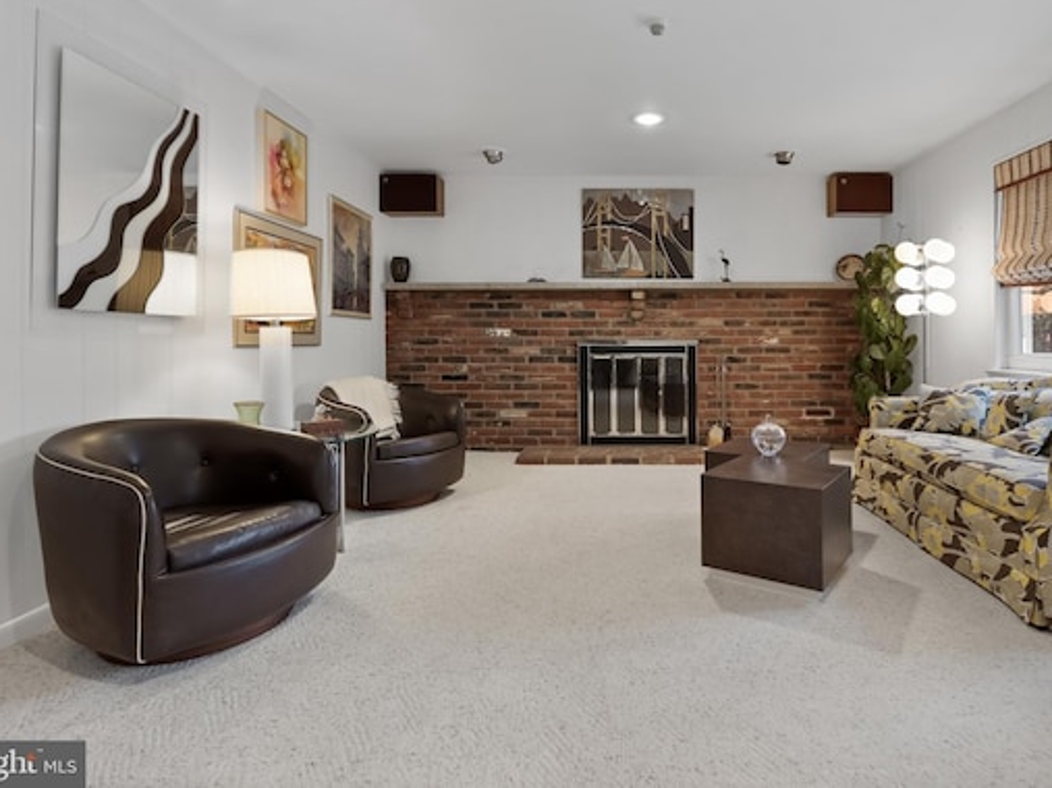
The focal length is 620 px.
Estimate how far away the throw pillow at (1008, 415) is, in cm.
319.0
